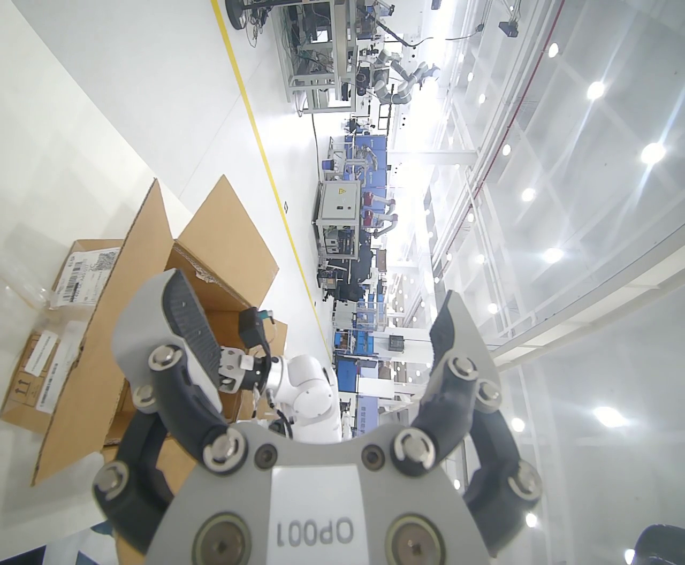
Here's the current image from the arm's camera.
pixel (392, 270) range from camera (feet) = 23
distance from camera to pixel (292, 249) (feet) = 12
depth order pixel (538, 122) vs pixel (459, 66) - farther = pixel (459, 66)
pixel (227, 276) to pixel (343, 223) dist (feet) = 15
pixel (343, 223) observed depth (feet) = 16
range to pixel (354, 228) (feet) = 17
